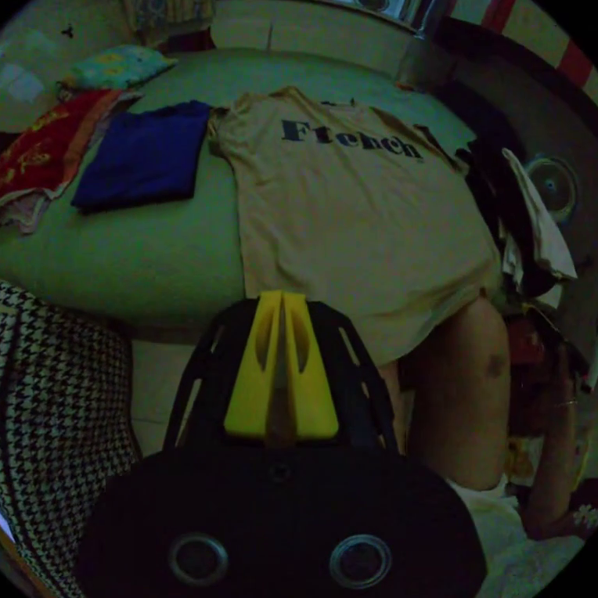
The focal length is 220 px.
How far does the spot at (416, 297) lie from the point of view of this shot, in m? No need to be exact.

It's roughly 0.42 meters from the lens.

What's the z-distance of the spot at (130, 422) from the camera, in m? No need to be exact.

Close to 0.68 meters.

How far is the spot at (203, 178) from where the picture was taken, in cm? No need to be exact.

Around 42 centimeters.

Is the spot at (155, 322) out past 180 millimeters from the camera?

Yes.

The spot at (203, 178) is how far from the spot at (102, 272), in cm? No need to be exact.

It comes to 30 centimeters.

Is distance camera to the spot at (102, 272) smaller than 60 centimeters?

Yes.

